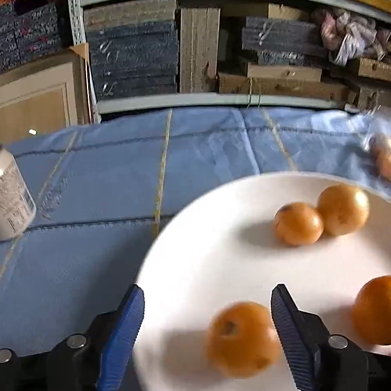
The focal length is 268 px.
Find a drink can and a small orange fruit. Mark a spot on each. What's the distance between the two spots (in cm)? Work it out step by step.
Drink can: at (0, 192), depth ≈ 19.7 cm
Small orange fruit: at (297, 224), depth ≈ 20.2 cm
Gap in the image plane ≈ 27.0 cm
Depth gap = 20.2 - 19.7 = 0.5 cm
Distance = √(gap in the image plane² + depth gap²) = √(27.0² + 0.5²) = 27.0 cm
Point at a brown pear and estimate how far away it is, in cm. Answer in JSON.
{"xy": [242, 345], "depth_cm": 12.6}
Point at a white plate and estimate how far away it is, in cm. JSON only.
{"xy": [207, 247], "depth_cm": 20.5}
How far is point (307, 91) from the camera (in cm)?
107.2
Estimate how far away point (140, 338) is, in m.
0.133
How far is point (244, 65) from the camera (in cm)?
103.3
